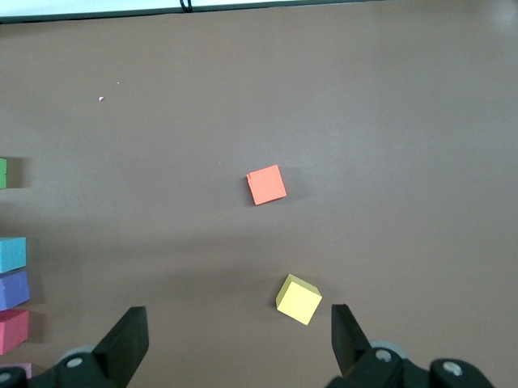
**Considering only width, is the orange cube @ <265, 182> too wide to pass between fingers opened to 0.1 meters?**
Nope

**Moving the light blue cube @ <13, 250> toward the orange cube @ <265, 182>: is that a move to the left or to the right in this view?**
Right

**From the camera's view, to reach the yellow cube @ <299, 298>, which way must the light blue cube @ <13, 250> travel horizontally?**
Right

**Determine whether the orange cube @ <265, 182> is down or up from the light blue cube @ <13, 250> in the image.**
Up

